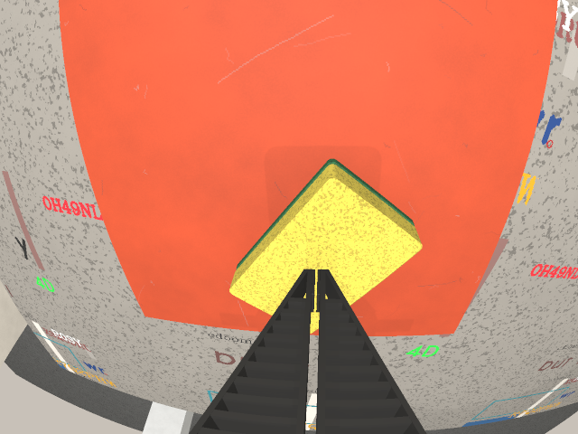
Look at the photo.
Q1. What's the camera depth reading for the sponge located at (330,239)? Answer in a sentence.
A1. As far as I can tell, the sponge located at (330,239) is 15 cm from the camera.

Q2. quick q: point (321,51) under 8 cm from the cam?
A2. no

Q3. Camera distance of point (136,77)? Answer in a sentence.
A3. Relative to the camera, point (136,77) sits at a depth of 14 cm.

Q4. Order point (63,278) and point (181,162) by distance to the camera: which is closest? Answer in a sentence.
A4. Between point (181,162) and point (63,278), the nearer to the camera turns out to be point (181,162).

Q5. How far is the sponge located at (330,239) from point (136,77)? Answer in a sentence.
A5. In the real scene, the sponge located at (330,239) and point (136,77) are separated by 13 cm, point to point.

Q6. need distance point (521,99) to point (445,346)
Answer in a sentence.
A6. The actual distance between point (521,99) and point (445,346) is close to 21 cm.

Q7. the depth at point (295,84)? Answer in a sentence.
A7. Point (295,84) has a depth from the camera of 14 cm.

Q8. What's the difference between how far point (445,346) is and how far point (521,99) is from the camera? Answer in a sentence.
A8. Compared with point (521,99), point (445,346) is farther from the lens by 12 cm.

